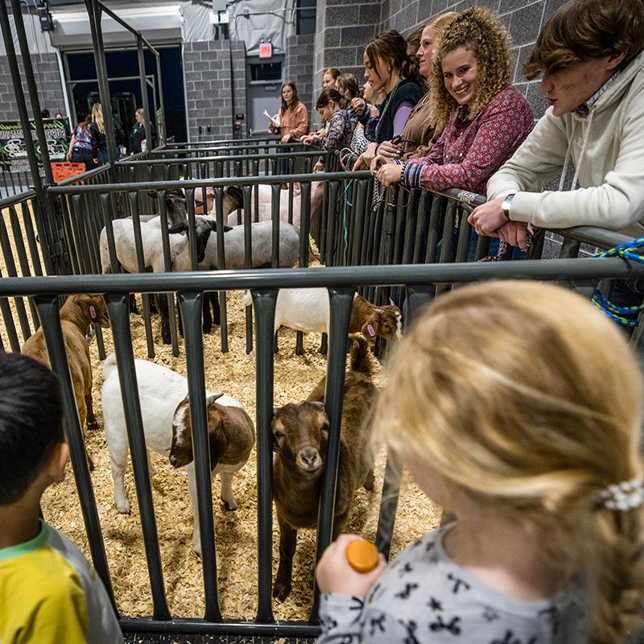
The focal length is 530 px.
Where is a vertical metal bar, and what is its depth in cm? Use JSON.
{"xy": [264, 445], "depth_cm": 124.7}
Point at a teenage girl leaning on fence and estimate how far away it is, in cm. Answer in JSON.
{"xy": [467, 110], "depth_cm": 207.6}
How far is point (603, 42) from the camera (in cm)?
123.3
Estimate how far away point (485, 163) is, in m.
1.895
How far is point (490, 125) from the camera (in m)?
1.907
